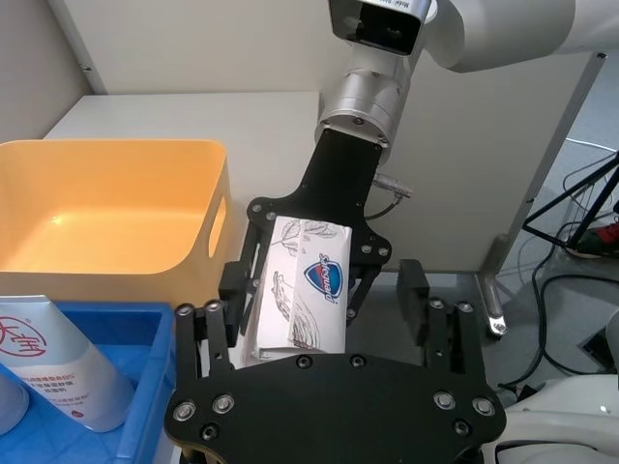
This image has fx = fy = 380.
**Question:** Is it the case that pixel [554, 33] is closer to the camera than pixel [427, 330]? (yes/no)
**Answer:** no

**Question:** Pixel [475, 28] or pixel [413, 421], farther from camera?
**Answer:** pixel [475, 28]

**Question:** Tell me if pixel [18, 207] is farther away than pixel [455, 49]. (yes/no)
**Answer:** yes

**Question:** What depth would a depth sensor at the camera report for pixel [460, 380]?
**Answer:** 0.110 m

